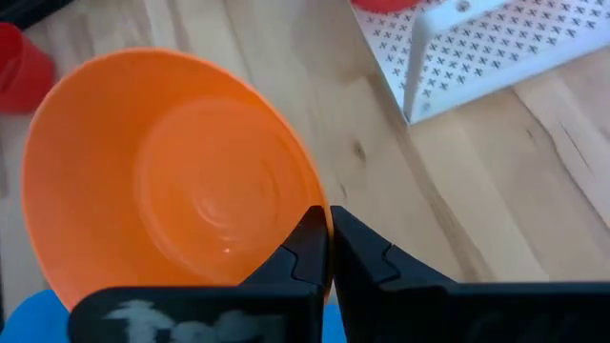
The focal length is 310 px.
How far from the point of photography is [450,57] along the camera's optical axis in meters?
0.28

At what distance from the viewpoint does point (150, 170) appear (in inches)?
5.83

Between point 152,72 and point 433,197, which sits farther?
point 433,197

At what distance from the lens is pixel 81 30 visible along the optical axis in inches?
16.52

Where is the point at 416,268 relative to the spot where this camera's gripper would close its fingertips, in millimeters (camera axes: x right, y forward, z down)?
(13, -43, 2)

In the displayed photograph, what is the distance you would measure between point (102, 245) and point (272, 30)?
0.28m

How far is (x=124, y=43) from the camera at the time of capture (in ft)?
1.30

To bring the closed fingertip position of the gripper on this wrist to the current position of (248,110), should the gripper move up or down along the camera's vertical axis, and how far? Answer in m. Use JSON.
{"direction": "up", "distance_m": 0.044}

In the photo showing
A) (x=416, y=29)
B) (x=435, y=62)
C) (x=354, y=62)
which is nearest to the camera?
(x=416, y=29)

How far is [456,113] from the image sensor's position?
0.28 metres

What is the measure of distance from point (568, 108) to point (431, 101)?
10.8 centimetres

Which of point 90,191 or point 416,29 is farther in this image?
point 416,29

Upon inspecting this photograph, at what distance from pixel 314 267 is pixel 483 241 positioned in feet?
0.79

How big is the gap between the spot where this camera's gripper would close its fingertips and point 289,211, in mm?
36

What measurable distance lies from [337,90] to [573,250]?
0.770 feet

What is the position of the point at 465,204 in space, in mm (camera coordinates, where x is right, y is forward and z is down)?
(138, 261, 29)

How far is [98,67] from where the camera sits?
4.44 inches

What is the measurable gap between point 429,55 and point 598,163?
0.528 feet

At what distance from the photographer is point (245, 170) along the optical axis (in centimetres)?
14.3

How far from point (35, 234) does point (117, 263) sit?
0.106 feet

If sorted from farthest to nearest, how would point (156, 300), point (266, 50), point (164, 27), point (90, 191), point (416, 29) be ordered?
point (164, 27) > point (266, 50) > point (416, 29) > point (90, 191) > point (156, 300)

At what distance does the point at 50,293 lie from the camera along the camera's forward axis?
0.972ft

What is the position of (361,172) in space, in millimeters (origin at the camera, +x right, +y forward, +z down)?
(54, 288, 3)

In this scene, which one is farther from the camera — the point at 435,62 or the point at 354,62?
the point at 354,62

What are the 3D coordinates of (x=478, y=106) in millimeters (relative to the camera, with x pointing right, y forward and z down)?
(156, 273, -56)

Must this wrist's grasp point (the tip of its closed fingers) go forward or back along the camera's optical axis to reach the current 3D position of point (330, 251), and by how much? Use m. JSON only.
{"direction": "back", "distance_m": 0.018}

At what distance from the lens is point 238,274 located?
0.15 metres
